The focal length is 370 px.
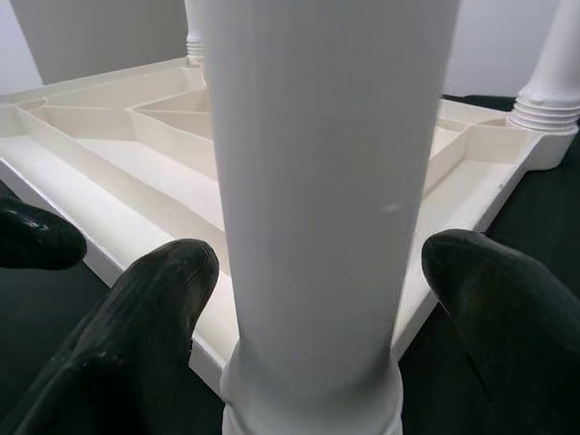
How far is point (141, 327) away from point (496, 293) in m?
0.064

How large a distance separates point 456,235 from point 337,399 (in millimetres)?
48

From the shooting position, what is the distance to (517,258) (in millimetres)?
72

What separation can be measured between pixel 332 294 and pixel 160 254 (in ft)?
0.123

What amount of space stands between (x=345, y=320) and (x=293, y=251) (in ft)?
0.064

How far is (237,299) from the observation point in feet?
0.275

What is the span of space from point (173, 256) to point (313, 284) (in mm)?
31

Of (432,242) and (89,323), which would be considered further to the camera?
(432,242)

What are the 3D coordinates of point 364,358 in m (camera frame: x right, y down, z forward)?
(0.016, 0.032, 0.080)

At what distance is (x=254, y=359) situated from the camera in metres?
0.086

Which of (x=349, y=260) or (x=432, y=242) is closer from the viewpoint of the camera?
(x=349, y=260)

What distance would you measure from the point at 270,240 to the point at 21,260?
5.15 inches

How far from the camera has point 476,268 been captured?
0.250ft

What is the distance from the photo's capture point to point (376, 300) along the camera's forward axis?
78 mm

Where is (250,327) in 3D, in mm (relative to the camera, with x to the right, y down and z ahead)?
(-9, 26, 83)

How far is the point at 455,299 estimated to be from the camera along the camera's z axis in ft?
0.271

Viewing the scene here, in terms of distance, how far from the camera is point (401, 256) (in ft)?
0.263

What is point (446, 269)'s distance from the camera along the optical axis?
86 mm

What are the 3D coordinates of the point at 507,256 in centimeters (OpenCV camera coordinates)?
(4.3, 0.9, 7.3)

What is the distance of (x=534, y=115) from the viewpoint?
327 mm
